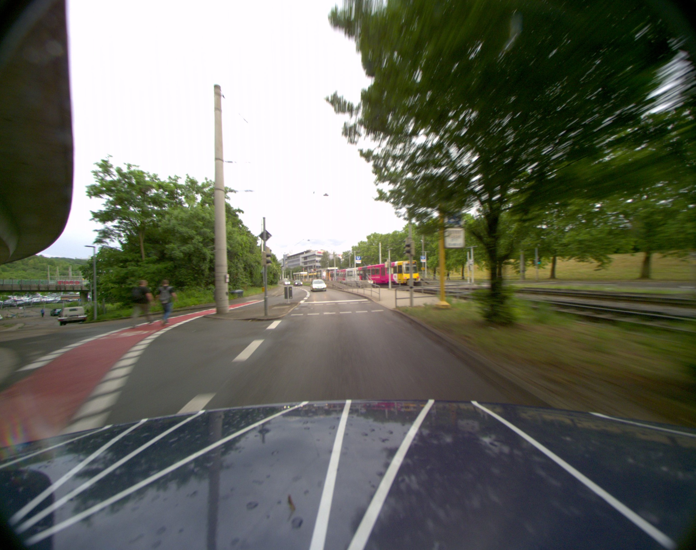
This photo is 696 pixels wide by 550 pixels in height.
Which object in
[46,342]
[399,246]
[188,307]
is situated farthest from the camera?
[399,246]

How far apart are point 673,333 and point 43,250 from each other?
89976 millimetres

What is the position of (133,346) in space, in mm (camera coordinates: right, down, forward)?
(-6028, 1913, 6824)

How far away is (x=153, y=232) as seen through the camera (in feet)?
77.7

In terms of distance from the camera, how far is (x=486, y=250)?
6.20m

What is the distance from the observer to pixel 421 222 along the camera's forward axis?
820 cm

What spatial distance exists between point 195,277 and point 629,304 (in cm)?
2761

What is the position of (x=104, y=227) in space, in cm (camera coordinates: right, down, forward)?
(-2133, -438, 2124)

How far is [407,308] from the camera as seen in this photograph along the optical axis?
11.5 meters

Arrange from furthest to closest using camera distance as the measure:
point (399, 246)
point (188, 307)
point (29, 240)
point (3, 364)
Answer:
1. point (399, 246)
2. point (29, 240)
3. point (188, 307)
4. point (3, 364)

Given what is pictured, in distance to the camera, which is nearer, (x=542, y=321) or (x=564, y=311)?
(x=542, y=321)

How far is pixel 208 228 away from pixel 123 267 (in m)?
11.6

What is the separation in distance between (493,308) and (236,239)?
75.9 ft

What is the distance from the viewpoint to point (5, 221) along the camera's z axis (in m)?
23.1

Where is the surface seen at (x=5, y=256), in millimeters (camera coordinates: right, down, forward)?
(-60466, -3686, 42931)

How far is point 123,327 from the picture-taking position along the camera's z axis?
1085cm

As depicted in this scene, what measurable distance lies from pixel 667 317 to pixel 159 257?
114 ft

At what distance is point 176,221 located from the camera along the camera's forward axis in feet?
64.1

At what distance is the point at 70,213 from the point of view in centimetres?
2474

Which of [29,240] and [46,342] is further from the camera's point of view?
[29,240]

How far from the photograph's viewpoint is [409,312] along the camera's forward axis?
31.6ft

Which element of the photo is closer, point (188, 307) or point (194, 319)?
point (194, 319)

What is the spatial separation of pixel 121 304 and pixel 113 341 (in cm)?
2161
